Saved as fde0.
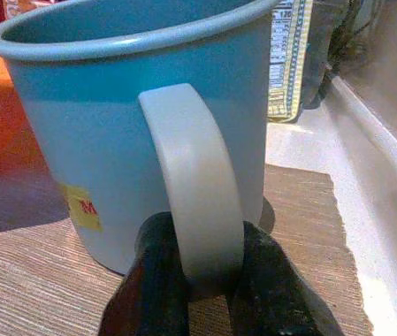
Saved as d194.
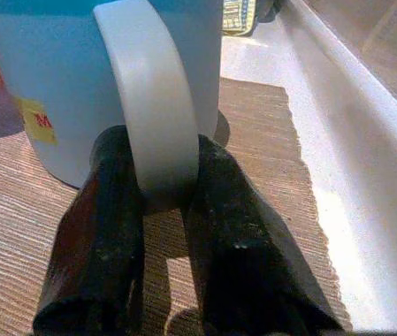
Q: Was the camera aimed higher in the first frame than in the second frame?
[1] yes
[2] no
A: 1
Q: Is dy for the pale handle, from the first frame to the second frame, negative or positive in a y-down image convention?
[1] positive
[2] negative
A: 2
